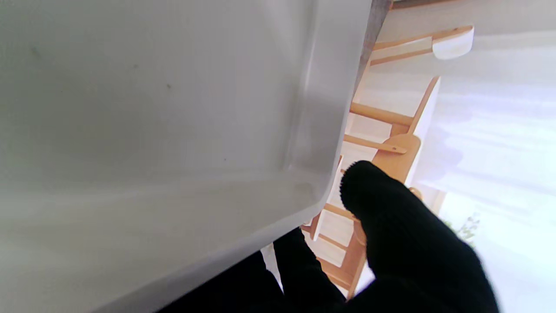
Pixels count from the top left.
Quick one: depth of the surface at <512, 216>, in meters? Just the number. 0.260
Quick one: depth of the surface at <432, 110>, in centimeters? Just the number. 33.6
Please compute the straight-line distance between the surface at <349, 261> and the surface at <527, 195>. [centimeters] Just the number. 22.8
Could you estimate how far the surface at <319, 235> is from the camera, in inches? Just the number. 16.1
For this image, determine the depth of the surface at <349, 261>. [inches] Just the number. 14.3
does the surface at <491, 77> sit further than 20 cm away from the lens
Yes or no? yes
